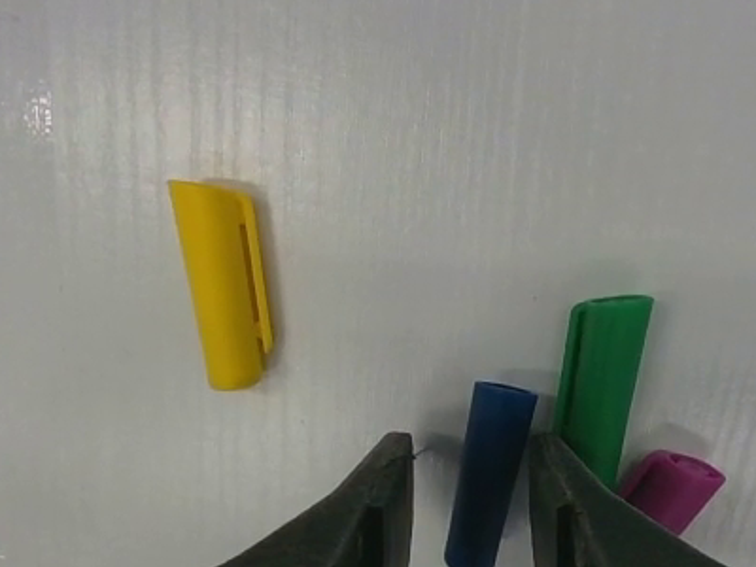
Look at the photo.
the yellow cap long side - 41 millimetres
the yellow cap width - 14 millimetres
the yellow cap z distance from camera - 140 millimetres
